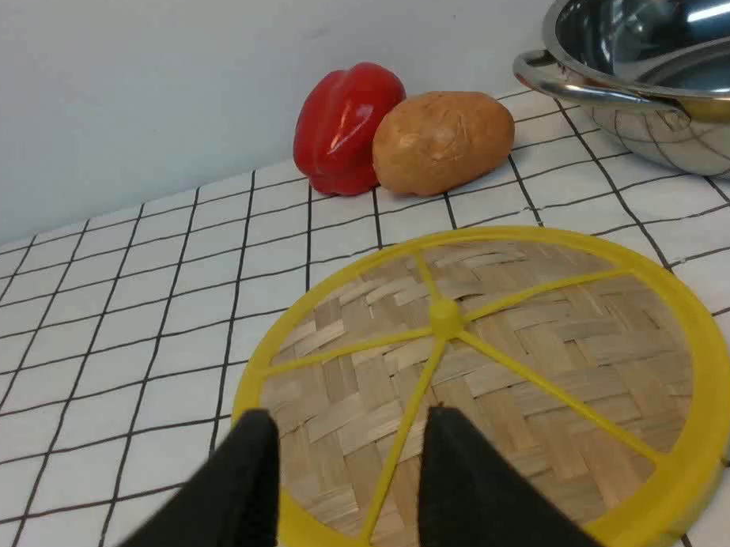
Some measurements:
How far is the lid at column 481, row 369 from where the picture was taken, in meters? 0.303 meters
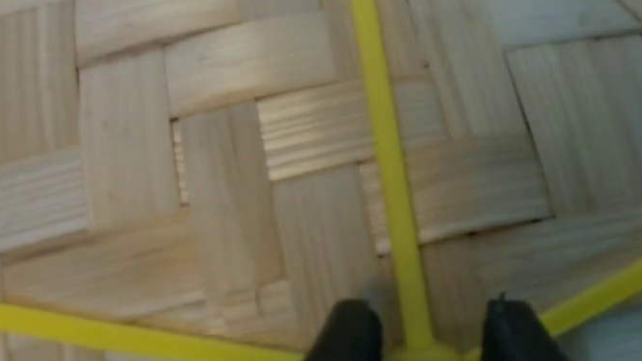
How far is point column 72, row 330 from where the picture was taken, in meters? 0.135 meters
